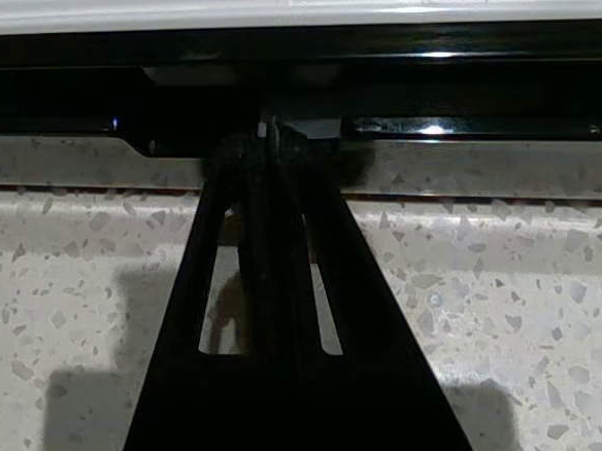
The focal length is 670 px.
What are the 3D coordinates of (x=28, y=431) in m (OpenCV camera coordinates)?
(-0.072, 0.054, 0.171)

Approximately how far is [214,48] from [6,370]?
4.38 inches

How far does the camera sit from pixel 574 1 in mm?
119

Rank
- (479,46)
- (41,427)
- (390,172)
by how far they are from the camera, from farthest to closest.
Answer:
(41,427) → (390,172) → (479,46)

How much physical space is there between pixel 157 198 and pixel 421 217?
71mm

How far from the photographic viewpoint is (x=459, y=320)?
0.175m

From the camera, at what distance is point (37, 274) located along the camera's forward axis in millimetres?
180

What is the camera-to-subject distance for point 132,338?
176mm

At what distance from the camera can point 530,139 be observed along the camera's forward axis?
0.127 meters

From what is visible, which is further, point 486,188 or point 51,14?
point 486,188

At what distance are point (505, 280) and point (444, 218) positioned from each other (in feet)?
0.069

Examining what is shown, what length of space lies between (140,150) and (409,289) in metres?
0.078

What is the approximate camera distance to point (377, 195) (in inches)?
7.15

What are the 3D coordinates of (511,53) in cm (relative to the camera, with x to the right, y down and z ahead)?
(3.5, -2.9, 11.6)

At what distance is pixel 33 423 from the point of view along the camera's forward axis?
171mm

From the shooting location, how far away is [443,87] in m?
0.126

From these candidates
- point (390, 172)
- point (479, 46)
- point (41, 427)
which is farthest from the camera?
point (41, 427)

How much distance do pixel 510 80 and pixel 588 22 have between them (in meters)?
0.015

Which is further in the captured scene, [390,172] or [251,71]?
[390,172]

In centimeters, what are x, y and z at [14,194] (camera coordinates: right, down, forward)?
(-8.4, -0.9, 18.6)

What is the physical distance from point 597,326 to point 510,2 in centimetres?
9.0

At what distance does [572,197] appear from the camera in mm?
164

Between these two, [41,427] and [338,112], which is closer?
[338,112]
